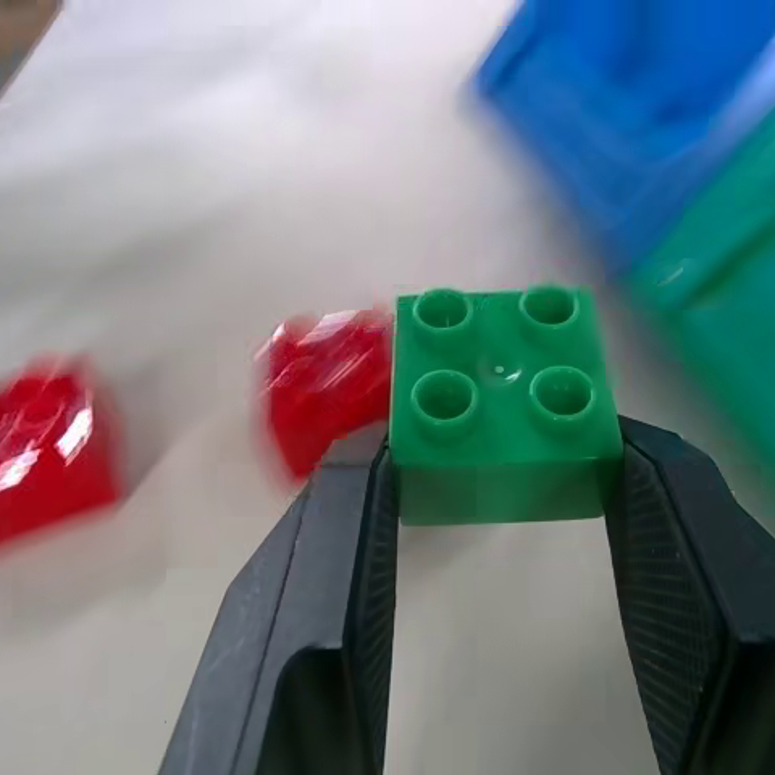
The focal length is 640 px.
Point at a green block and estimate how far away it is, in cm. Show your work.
Location: (504, 402)
Opposite edges: (499, 291), (509, 522)
Span in pixels = √((509 - 499)² + (522 - 291)²) = 231 px
Real span ≈ 3.5 cm
Depth = focal length × real span / span in pixels = 640 × 3.5 / 231 = 9.7 cm
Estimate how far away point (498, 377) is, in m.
0.09
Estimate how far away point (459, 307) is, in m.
0.10
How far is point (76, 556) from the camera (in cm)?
13.6
